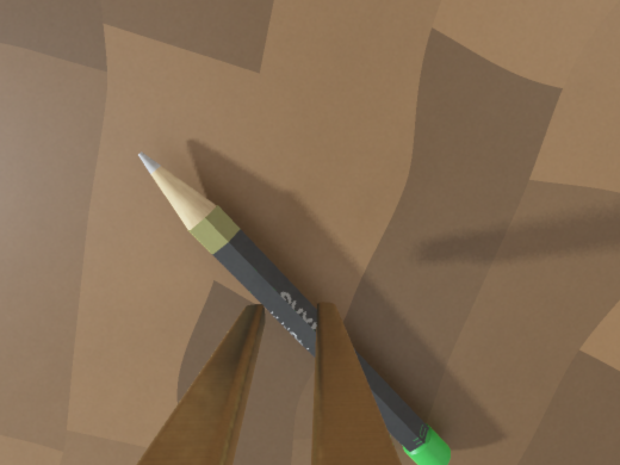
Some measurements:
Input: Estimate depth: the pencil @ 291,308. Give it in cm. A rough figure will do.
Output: ~12 centimetres
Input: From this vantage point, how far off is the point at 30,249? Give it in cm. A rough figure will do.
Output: ~13 centimetres
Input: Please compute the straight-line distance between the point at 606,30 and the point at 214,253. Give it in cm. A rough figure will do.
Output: ~10 centimetres
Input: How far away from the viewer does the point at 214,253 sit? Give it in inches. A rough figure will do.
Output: ~4 inches
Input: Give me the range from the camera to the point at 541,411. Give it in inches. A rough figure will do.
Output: ~5 inches
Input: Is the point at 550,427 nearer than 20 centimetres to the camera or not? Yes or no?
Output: yes
